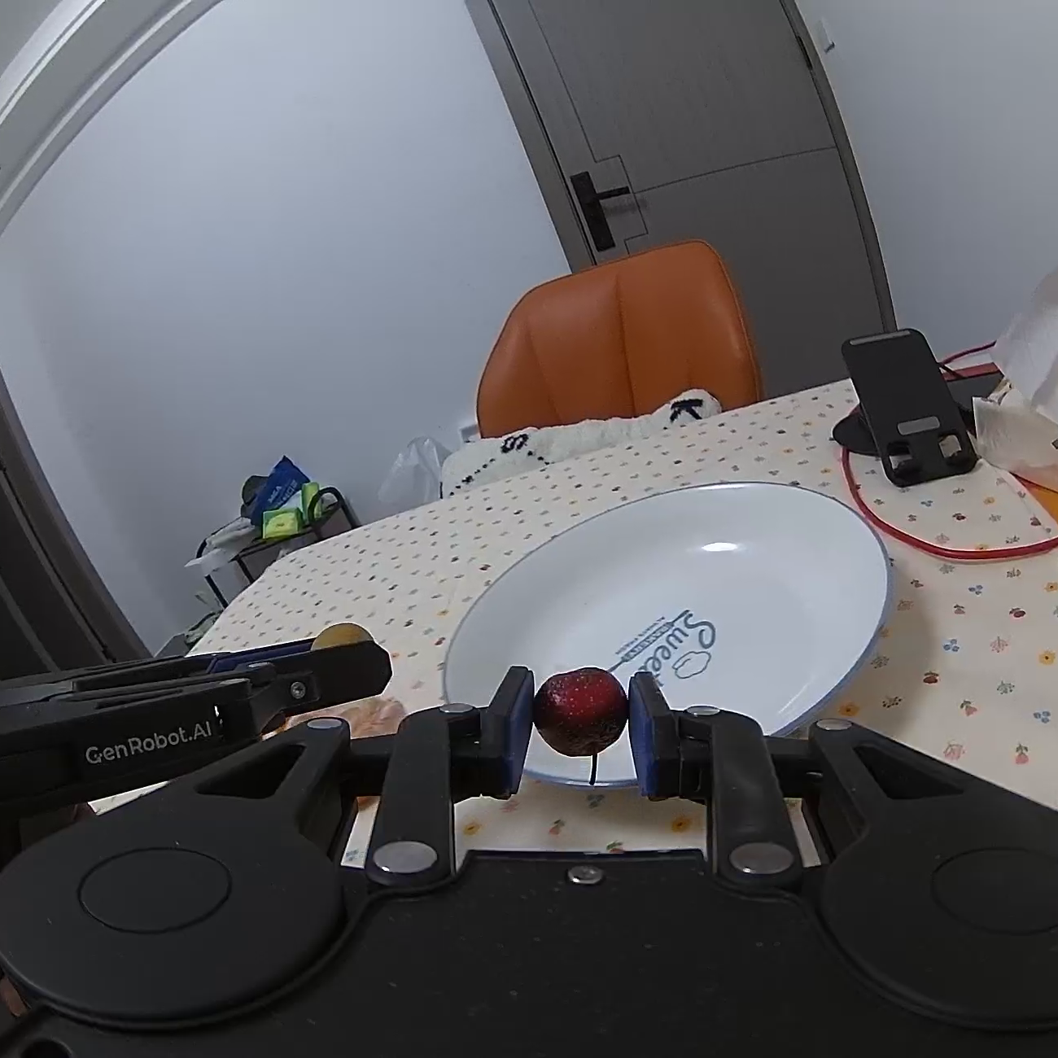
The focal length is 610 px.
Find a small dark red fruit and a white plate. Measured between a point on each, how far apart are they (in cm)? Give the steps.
Small dark red fruit: at (578, 710), depth ~ 12.2 cm
White plate: at (745, 592), depth ~ 29.7 cm
Difference across the image ~ 8.2 cm
Depth difference = 29.7 - 12.2 = 17.5 cm
Total distance = sqrt(difference across the image**2 + depth difference**2) = sqrt(8.2**2 + 17.5**2) = 19.3 cm
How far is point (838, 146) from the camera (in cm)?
134.8
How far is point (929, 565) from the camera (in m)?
0.270
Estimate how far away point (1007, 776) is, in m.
0.158
